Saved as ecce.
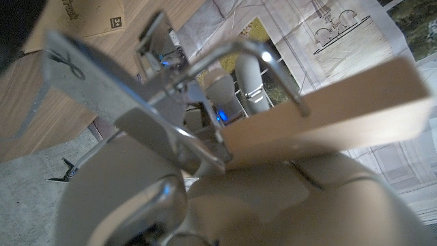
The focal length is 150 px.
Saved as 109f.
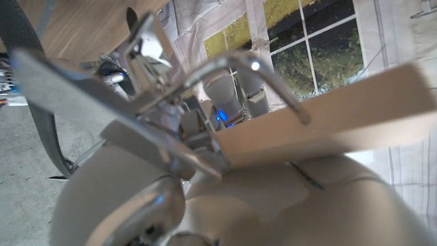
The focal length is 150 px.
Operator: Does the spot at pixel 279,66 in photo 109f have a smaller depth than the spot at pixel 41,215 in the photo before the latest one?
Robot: yes
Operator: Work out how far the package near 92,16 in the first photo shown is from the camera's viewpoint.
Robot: 220 mm
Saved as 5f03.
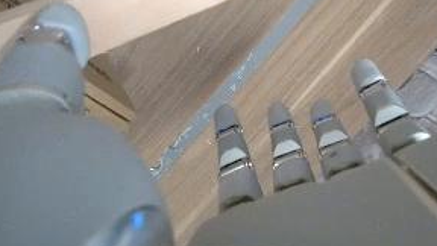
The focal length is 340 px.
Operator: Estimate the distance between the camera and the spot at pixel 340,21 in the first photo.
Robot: 333 mm
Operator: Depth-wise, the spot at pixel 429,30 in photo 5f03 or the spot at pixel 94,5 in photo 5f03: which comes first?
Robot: the spot at pixel 94,5 in photo 5f03
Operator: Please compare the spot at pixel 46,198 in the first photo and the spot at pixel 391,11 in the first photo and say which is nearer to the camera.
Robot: the spot at pixel 391,11 in the first photo
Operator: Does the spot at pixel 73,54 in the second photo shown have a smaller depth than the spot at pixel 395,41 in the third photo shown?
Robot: no
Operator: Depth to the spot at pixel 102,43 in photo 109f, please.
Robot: 635 mm
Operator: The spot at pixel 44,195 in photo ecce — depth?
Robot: 644 mm
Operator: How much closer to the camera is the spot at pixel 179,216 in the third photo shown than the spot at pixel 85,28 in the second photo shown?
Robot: 108 mm
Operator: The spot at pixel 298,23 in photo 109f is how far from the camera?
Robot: 317 mm
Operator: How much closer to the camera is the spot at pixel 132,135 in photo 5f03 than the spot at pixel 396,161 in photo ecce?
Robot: 109 mm
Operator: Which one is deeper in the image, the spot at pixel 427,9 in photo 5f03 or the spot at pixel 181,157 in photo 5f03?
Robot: the spot at pixel 427,9 in photo 5f03
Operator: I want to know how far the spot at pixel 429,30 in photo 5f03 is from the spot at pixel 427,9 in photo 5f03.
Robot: 47 mm
